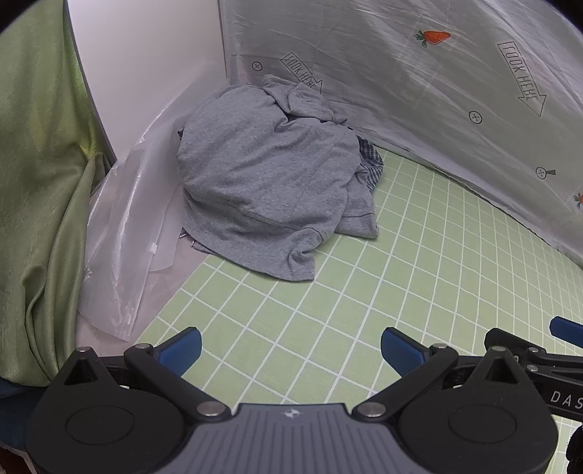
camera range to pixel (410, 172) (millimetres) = 508
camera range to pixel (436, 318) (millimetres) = 305
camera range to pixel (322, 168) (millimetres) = 376
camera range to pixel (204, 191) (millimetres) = 349
